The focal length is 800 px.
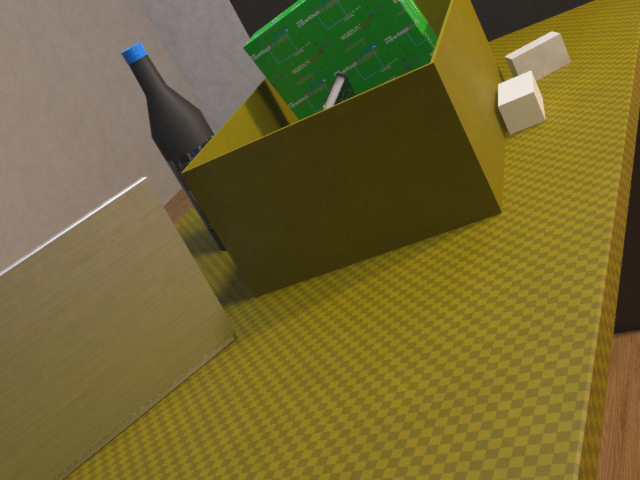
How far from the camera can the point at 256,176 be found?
33.60 inches

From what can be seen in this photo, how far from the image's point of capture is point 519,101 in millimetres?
967

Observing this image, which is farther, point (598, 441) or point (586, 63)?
point (586, 63)

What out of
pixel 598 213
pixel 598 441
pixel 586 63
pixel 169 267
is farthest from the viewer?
pixel 586 63

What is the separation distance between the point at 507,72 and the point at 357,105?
51.1cm

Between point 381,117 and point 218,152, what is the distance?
0.246 metres

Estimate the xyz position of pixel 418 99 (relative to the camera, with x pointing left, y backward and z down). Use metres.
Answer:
(-0.095, -0.775, -0.136)

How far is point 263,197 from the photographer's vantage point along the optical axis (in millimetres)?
864

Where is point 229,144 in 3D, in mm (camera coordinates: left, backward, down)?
(112, -989, -118)

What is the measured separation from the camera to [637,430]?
5.051ft

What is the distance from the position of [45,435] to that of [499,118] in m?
0.636

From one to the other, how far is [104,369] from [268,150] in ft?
0.904

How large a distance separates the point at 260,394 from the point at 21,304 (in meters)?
0.231

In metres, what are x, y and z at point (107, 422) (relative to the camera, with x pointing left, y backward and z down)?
(0.209, -0.783, 0.179)

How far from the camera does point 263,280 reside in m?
0.916

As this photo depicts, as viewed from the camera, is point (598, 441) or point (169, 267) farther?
point (169, 267)

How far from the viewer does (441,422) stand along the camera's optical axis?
57.0 centimetres

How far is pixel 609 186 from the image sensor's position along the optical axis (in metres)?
0.753

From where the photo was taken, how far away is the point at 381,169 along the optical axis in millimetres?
818

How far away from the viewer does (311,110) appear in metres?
1.099

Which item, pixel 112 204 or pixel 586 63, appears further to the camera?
pixel 586 63

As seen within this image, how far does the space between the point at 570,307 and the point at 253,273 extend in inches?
15.80

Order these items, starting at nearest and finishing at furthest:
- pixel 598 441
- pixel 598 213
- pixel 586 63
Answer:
pixel 598 441 → pixel 598 213 → pixel 586 63
